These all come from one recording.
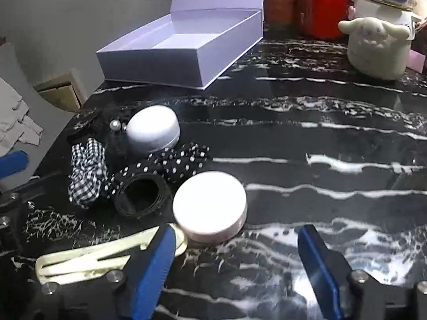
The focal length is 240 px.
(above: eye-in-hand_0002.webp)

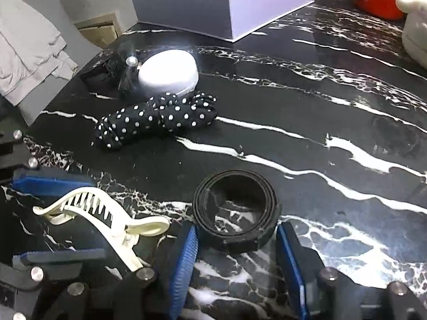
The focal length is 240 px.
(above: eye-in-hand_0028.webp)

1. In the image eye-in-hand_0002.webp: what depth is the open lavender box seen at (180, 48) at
About 10.4 inches
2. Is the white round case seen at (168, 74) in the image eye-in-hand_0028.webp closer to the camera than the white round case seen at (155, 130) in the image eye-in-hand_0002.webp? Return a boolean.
True
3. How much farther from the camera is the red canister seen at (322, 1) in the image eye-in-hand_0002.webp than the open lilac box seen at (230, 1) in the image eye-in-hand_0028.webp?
5.3 inches
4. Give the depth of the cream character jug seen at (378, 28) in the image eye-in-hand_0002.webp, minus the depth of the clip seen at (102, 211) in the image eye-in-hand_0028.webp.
3.4 inches
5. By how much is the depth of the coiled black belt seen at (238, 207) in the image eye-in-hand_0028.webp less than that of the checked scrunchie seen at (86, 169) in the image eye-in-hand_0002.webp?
2.0 inches
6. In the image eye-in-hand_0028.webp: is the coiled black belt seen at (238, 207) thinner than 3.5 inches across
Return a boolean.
True
